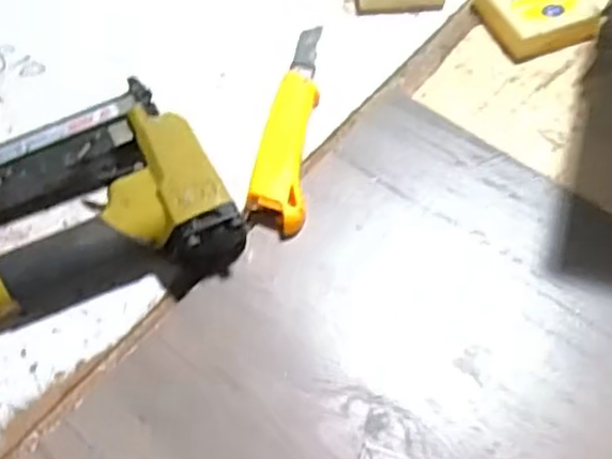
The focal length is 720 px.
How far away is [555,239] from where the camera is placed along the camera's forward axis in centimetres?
46.7

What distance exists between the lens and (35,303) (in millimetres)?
433

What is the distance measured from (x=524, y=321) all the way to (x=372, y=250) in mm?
103

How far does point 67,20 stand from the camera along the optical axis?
22.97 inches

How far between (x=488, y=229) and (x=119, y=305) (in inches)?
9.43

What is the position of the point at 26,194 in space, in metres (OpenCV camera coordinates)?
(-0.180, -0.022, 0.470)

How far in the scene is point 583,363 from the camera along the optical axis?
42.1 centimetres

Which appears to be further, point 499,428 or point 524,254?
point 524,254

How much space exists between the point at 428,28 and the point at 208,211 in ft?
0.832

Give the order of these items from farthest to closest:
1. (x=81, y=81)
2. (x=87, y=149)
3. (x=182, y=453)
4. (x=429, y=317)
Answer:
(x=81, y=81), (x=87, y=149), (x=429, y=317), (x=182, y=453)

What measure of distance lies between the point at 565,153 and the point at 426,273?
5.75 inches

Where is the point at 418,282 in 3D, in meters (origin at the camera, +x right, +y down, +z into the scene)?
(0.070, 0.033, 0.447)

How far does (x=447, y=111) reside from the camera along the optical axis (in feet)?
1.734

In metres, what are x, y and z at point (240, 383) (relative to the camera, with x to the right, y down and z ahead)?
(-0.038, 0.089, 0.414)

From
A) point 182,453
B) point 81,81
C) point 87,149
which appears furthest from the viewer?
point 81,81

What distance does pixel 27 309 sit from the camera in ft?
1.418

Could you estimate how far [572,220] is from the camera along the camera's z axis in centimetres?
47.6

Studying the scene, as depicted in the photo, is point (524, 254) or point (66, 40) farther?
point (66, 40)

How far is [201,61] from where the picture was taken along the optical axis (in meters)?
0.552

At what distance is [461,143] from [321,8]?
0.554 feet

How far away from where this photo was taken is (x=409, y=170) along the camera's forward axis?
49.6 centimetres

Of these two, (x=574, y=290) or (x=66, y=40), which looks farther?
(x=66, y=40)

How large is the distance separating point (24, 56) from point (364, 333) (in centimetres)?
33.9
